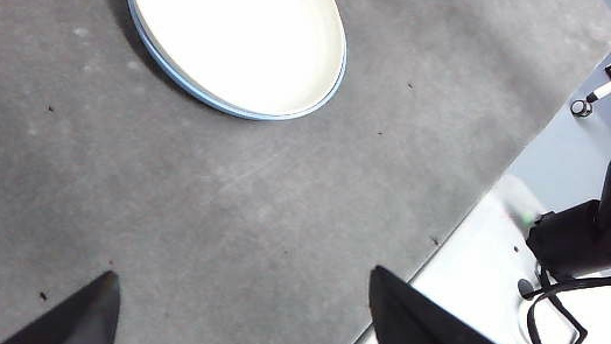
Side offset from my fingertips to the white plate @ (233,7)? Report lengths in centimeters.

It comes to 1.2 centimeters left.

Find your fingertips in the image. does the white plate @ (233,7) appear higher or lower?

The white plate @ (233,7) is higher in the image.

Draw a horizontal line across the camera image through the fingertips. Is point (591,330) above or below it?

In the camera image, point (591,330) is below the fingertips.

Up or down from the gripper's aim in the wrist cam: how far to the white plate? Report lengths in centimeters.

Around 3.1 centimeters up, I think.

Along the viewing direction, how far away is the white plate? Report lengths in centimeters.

46.3 centimeters, roughly.

